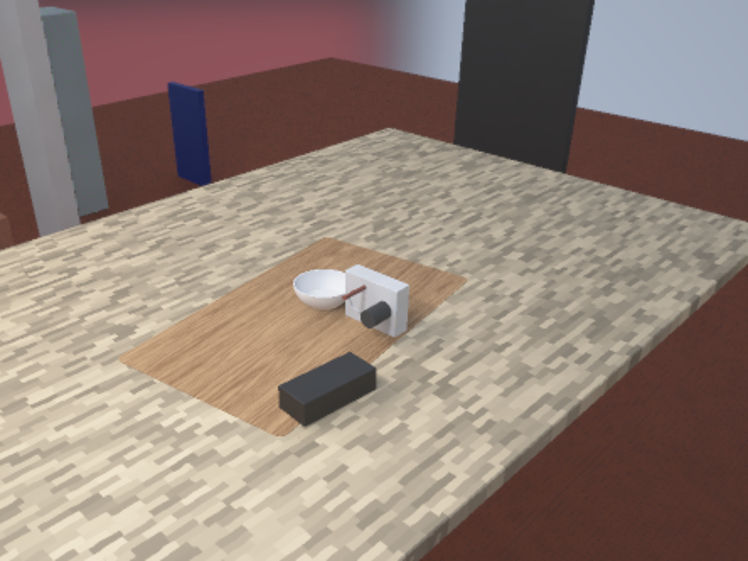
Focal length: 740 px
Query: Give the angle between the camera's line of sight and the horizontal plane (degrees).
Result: 28°.
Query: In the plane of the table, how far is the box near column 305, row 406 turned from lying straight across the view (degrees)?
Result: 43°.
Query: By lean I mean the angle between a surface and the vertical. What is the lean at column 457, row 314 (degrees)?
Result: 90°.
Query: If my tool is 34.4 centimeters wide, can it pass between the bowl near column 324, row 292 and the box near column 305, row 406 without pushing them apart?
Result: No.
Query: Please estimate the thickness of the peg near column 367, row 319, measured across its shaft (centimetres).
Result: 2.8 centimeters.
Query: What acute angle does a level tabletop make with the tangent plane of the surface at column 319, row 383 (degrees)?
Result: 0°.
